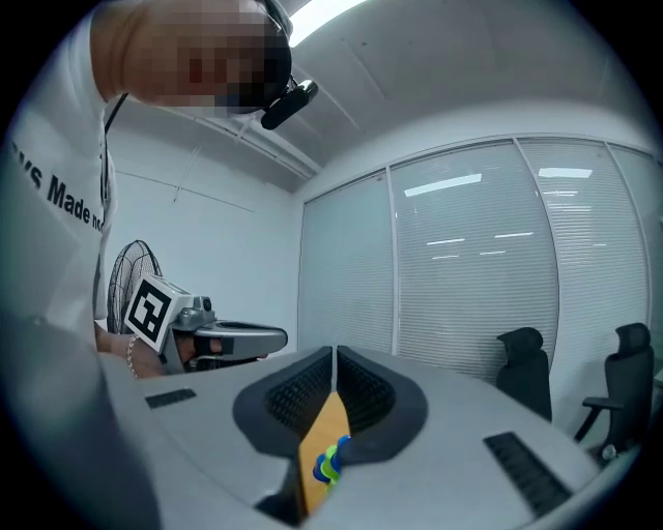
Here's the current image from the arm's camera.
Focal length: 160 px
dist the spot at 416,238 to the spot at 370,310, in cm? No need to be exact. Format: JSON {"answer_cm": 64}
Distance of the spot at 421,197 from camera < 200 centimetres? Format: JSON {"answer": true}
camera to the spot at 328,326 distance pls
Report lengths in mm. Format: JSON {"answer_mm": 1415}
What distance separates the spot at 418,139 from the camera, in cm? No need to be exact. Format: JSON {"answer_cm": 103}
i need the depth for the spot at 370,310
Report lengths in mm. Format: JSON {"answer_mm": 1184}
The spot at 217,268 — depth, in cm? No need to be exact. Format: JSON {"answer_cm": 132}
